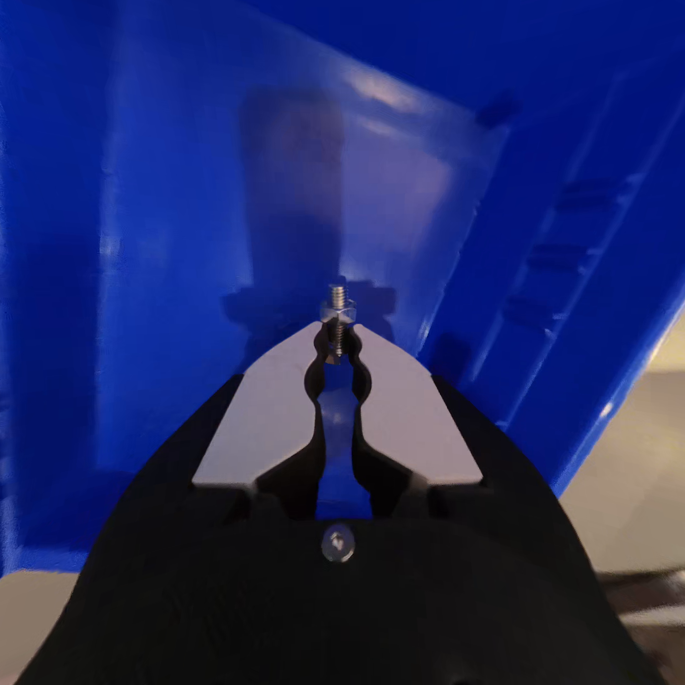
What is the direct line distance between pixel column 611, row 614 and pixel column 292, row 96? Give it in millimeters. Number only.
193
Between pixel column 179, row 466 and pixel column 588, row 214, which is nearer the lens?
pixel column 179, row 466
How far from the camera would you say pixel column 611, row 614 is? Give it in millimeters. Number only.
45
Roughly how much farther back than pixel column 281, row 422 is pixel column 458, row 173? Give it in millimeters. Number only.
74
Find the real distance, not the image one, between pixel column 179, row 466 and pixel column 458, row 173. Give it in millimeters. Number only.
177
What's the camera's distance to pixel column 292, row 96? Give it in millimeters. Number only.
134
